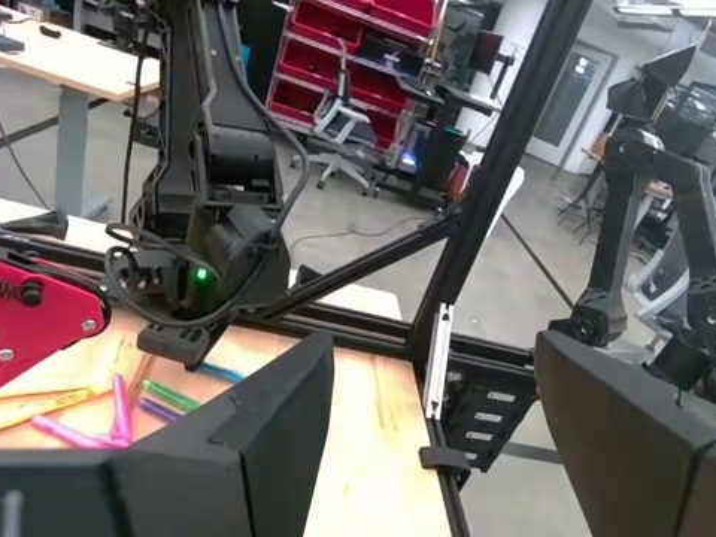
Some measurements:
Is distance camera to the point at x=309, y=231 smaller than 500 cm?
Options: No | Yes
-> Yes
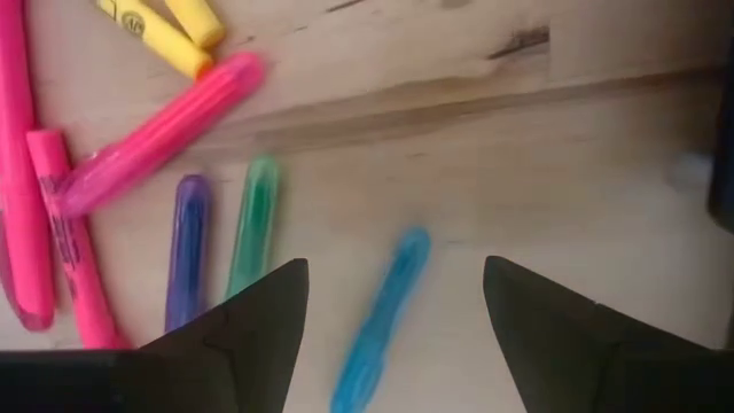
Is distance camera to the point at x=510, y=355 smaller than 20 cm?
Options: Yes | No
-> Yes
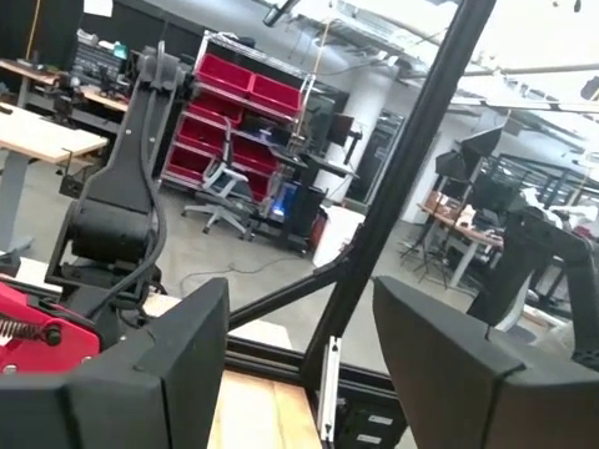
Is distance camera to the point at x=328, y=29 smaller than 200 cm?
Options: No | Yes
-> No
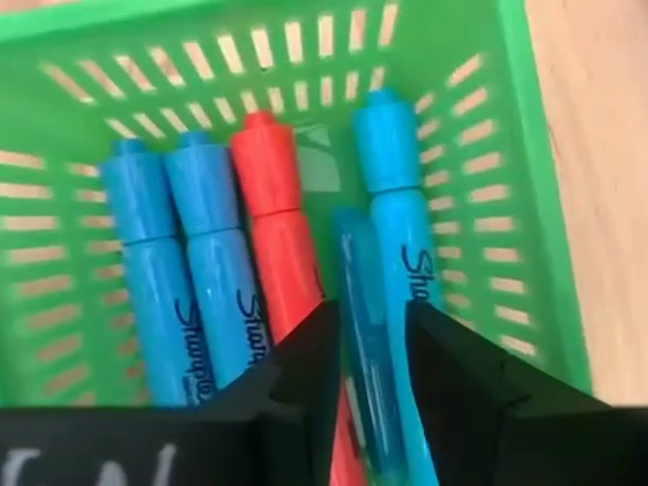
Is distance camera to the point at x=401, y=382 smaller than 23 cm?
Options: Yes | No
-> Yes
